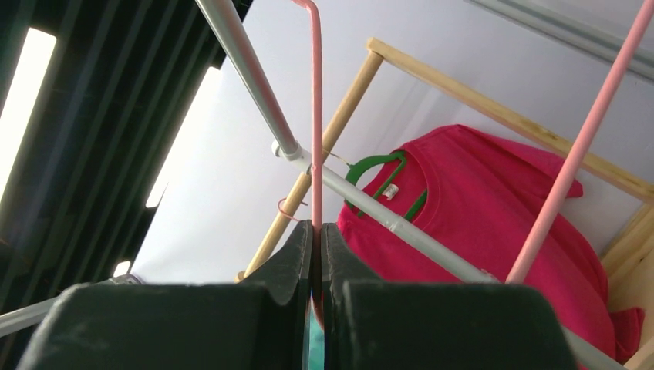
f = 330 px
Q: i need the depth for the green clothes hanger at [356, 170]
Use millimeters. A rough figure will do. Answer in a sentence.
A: From the viewpoint of this photo, the green clothes hanger at [356, 170] is 587 mm away.
